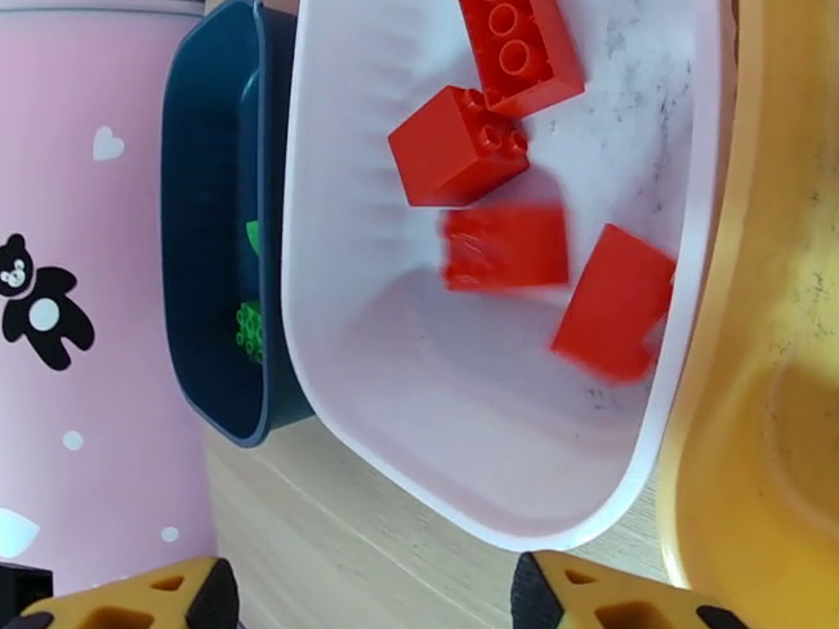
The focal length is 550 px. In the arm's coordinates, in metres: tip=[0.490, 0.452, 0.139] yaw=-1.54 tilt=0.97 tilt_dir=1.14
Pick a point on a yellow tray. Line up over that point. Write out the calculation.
Yellow tray: at (762, 459)
Where the gripper would land: (606, 465)
Offset right in the image ≈ 0.043 m
Offset up in the image ≈ 0.002 m
Image right, in the arm's axes = (cos(yaw), sin(yaw)) = (cos(-1.54), sin(-1.54)) = (0.031, -1.000)
Image up, in the arm's axes = (-sin(yaw), cos(yaw)) = (1.000, 0.031)
Move = offset right × image right + offset up × image up = 0.043 × (0.031, -1.000) + 0.002 × (1.000, 0.031) = (0.003, -0.043) m
New position = tip + move = (0.490, 0.452) + (0.003, -0.043) = (0.493, 0.409) m
Distance to move = √(0.003² + (-0.043)²) = 0.043 m
Lined up to begin with (within 0.02 m)? 0.043 ≥ 0.02, so no
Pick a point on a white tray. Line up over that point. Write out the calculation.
White tray: at (443, 386)
Where the gripper would land: (606, 465)
Offset right in the image ≈ -0.092 m
Offset up in the image ≈ 0.005 m
Image right, in the arm's axes = (cos(yaw), sin(yaw)) = (cos(-1.54), sin(-1.54)) = (0.031, -1.000)
Image up, in the arm's axes = (-sin(yaw), cos(yaw)) = (1.000, 0.031)
Move = offset right × image right + offset up × image up = -0.092 × (0.031, -1.000) + 0.005 × (1.000, 0.031) = (0.002, 0.092) m
New position = tip + move = (0.490, 0.452) + (0.002, 0.092) = (0.492, 0.544) m
Distance to move = √(0.002² + 0.092²) = 0.092 m
Lined up to begin with (within 0.02 m)? 0.092 ≥ 0.02, so no
